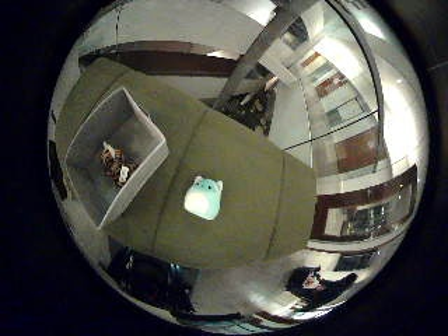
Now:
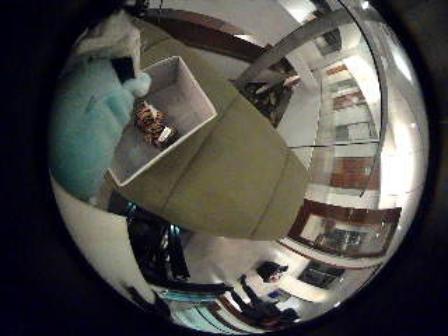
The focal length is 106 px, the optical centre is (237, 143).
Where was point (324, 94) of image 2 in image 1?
[305, 86]
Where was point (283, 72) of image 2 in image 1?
[261, 77]
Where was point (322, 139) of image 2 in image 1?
[316, 130]
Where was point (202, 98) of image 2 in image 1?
[149, 124]
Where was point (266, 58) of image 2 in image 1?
[240, 68]
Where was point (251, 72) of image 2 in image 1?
[230, 85]
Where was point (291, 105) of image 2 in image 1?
[278, 107]
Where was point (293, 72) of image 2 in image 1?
[270, 74]
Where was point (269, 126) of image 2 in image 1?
[253, 133]
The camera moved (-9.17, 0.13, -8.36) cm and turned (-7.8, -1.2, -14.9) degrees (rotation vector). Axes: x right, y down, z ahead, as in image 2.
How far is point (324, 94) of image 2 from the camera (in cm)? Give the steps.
Match in image 1: (305, 86)
Lens distortion: too large to triangulate
Depth by eye: about 316.9 cm
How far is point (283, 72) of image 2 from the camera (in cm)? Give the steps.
Match in image 1: (261, 77)
Lens distortion: too large to triangulate
Depth by eye: about 433.5 cm
